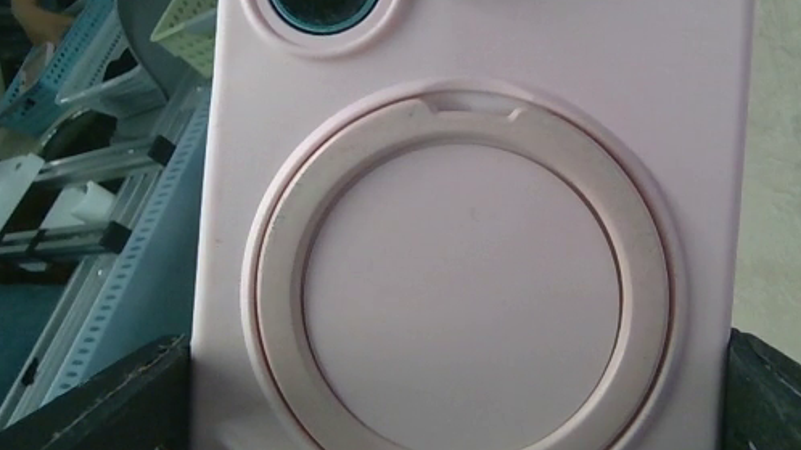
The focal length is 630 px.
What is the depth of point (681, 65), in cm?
8.0
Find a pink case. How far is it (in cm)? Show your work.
Location: (473, 192)
Edges: (210, 141), (739, 178)
Span in pixels = √((739 - 210)² + (178 - 141)²) = 530 px
True span ≈ 7.0 cm
Depth = focal length × true span / span in pixels = 630 × 7.0 / 530 = 8.3 cm
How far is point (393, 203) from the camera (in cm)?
8.3
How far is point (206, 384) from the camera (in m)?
0.085
